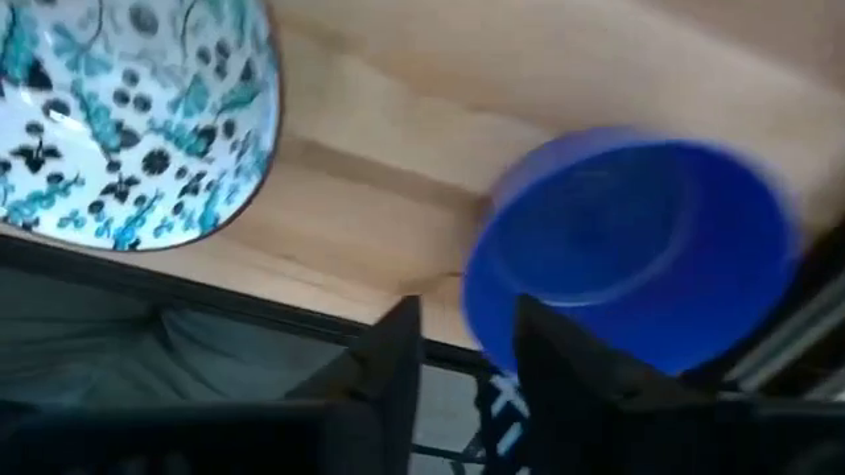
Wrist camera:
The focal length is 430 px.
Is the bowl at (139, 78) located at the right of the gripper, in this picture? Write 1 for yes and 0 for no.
0
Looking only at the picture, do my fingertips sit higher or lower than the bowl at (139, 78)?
lower
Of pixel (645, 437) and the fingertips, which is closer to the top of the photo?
the fingertips
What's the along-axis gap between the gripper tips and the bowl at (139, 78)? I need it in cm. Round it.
5 cm
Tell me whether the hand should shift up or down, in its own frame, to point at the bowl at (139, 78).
up
